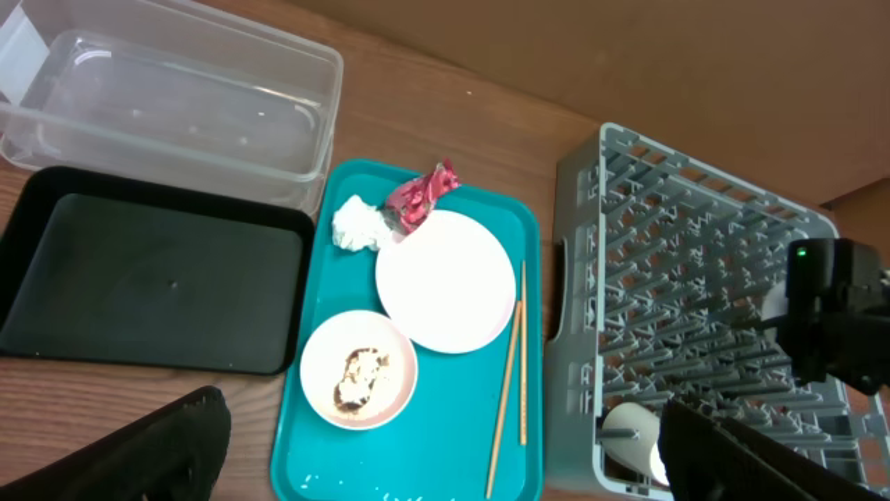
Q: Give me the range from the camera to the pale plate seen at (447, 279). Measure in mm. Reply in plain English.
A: Approximately 586 millimeters.
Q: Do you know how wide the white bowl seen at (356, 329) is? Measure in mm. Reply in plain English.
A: Looks like 118 millimeters.
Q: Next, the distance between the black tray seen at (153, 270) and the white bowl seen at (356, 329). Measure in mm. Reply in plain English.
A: Roughly 219 millimeters.
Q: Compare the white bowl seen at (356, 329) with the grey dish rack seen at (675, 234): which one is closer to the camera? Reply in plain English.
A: The white bowl is the nearer one.
